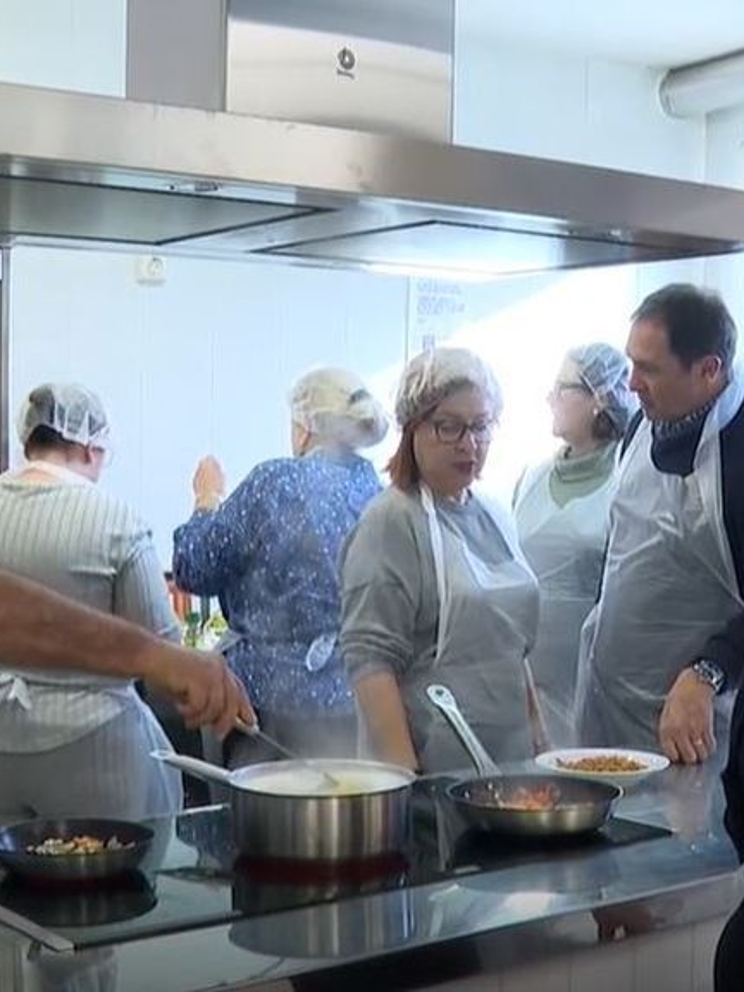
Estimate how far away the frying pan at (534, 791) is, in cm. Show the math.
Edge pixels: (427, 688), (617, 798)
Real size ~ 28.6 cm
Apparent size = sqrt((617 - 427)**2 + (798 - 688)**2) = 220 px
Focal length ~ 1550 px
Distance = focal length * real size / apparent size = 1550 * 28.6 / 220 = 201.5 cm
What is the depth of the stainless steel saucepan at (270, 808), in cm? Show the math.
Edge pixels: (164, 764), (411, 772)
Real size ~ 29.1 cm
Apparent size = sqrt((411 - 164)**2 + (772 - 764)**2) = 247 px
Distance = focal length * real size / apparent size = 1550 * 29.1 / 247 = 182.6 cm
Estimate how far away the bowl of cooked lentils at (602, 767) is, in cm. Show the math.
Edge pixels: (534, 760), (670, 765)
Real size ~ 20.5 cm
Apparent size = sqrt((670 - 534)**2 + (765 - 760)**2) = 136 px
Distance = focal length * real size / apparent size = 1550 * 20.5 / 136 = 233.6 cm
